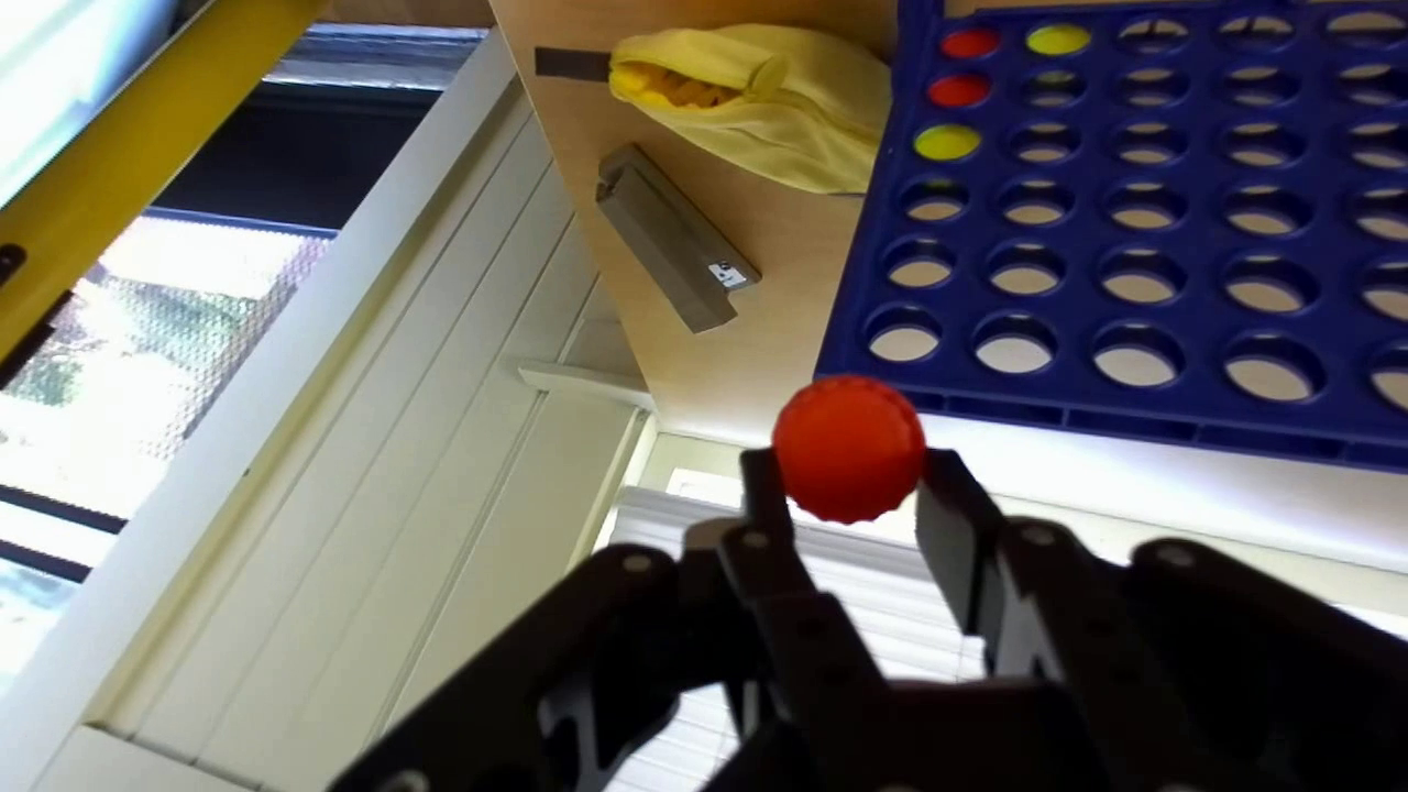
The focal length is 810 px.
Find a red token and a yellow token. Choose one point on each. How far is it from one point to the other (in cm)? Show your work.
Red token: pixel (848, 436), depth ~ 16.0 cm
Yellow token: pixel (946, 141), depth ~ 32.1 cm
Offset across the image ~ 12.9 cm
Depth offset = 32.1 - 16.0 = 16.1 cm
Straight-line distance = sqrt(offset across the image**2 + depth offset**2) = sqrt(12.9**2 + 16.1**2) = 20.6 cm
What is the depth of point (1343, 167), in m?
0.27
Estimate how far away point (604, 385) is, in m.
0.92
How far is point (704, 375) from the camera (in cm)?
75.1
